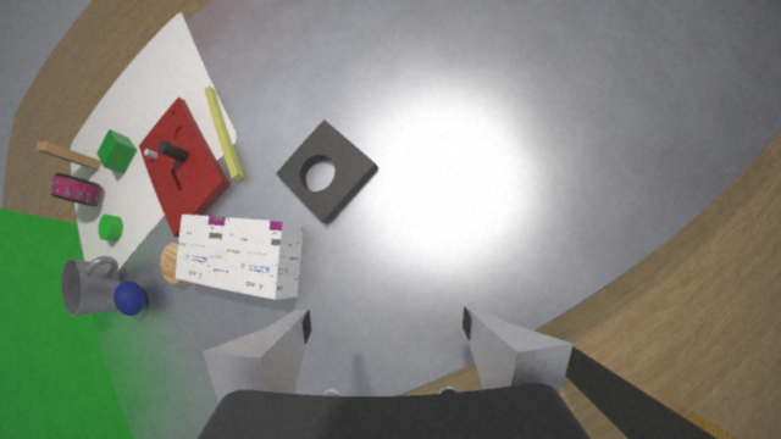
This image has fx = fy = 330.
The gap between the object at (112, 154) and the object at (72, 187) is 36 mm.
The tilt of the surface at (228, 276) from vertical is 90 deg.
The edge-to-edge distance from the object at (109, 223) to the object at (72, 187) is 36 mm.
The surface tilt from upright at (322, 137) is 90 deg.
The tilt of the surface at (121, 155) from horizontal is 90 deg.
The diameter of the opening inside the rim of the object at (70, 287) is 71 mm.
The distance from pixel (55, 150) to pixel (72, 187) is 72 mm.
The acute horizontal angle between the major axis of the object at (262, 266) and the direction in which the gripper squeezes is 6 deg.
